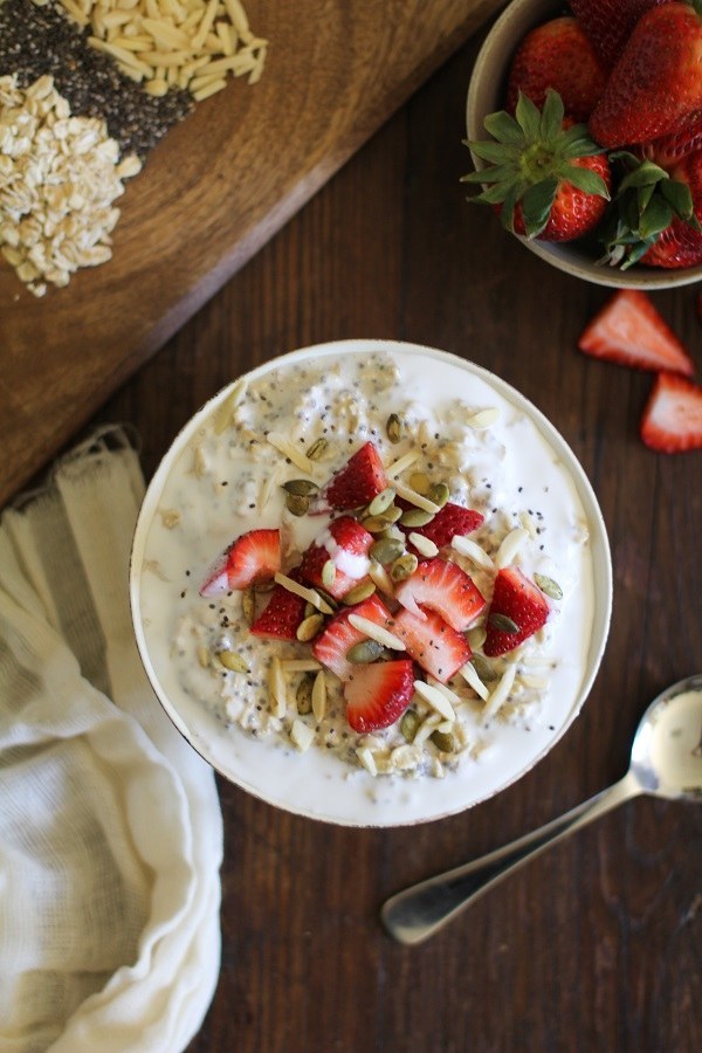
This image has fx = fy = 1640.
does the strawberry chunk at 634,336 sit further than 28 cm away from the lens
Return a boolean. True
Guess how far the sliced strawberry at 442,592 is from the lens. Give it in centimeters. 50.4 cm.
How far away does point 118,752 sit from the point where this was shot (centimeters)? 59.6 cm.
